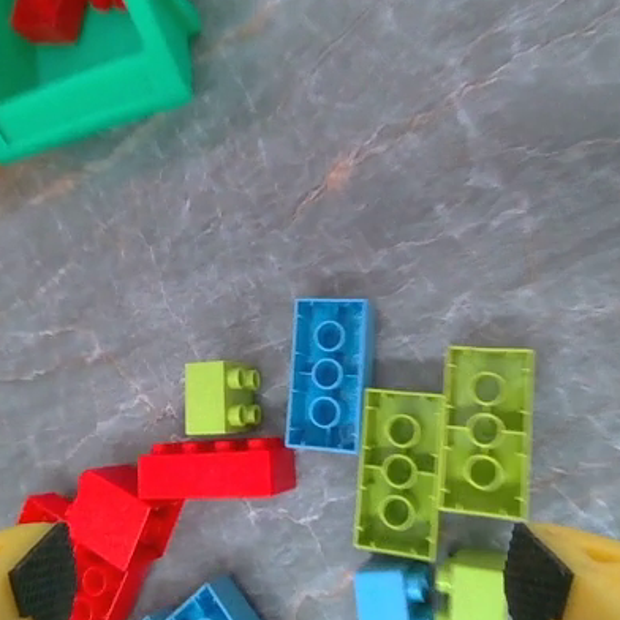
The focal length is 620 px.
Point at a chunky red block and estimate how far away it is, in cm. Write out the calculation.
Location: (253, 467)
Edges: (139, 471), (294, 466)
Size in the image = sqrt((294 - 139)^2 + (471 - 466)^2) = 155 px
Real size: about 6.9 cm
Distance = focal length * real size / size in the image = 620 * 6.9 / 155 = 27.6 cm
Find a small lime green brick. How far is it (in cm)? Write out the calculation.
Location: (222, 407)
Edges: (220, 361), (223, 433)
Size in the image = sqrt((223 - 220)^2 + (433 - 361)^2) = 72 px
Real size: about 3.1 cm
Distance = focal length * real size / size in the image = 620 * 3.1 / 72 = 26.7 cm
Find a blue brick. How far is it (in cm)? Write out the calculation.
Location: (331, 355)
Edges: (325, 450), (335, 300)
Size in the image = sqrt((335 - 325)^2 + (450 - 300)^2) = 150 px
Real size: about 6.4 cm
Distance = focal length * real size / size in the image = 620 * 6.4 / 150 = 26.5 cm
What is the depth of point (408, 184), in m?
0.283
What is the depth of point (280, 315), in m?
0.296
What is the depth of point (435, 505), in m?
0.236
